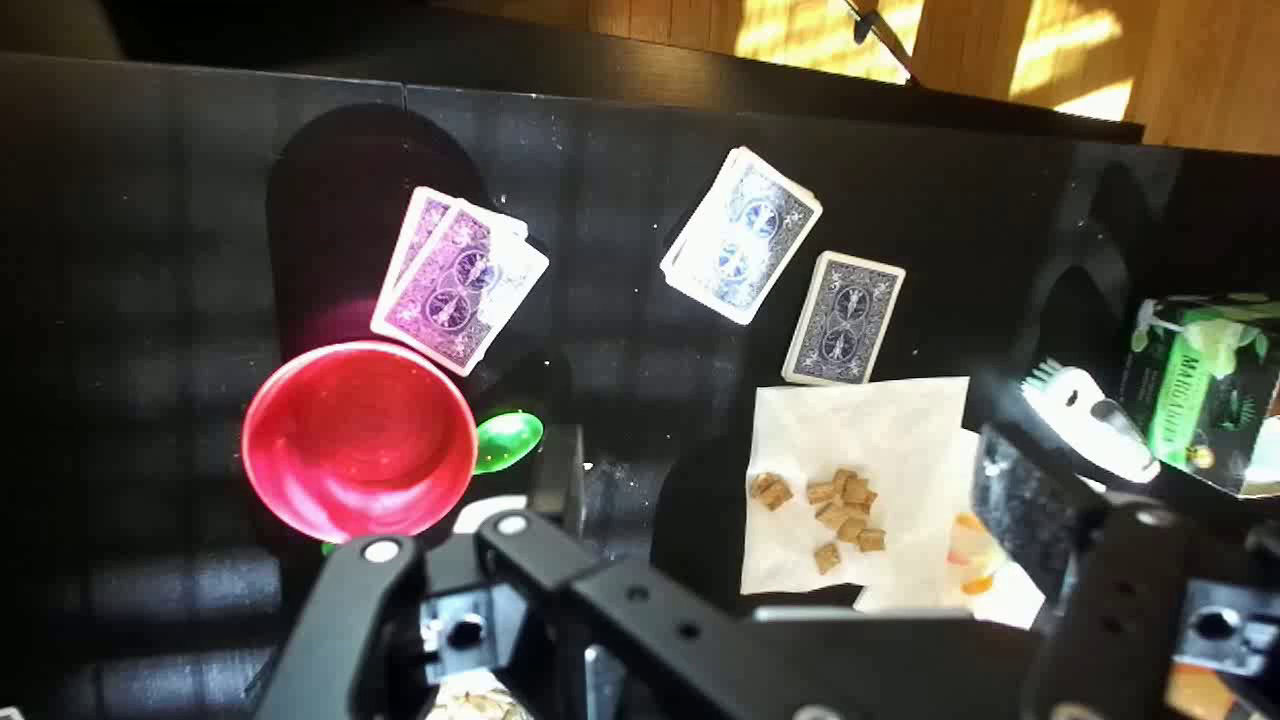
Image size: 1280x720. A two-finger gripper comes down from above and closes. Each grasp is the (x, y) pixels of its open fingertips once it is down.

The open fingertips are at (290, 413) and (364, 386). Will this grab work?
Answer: No

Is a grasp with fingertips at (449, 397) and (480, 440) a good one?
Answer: No

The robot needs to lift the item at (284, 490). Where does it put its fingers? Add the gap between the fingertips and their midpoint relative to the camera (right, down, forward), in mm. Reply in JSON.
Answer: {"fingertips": [[240, 392], [305, 412]], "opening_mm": 34, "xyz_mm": [-206, 21, 407]}

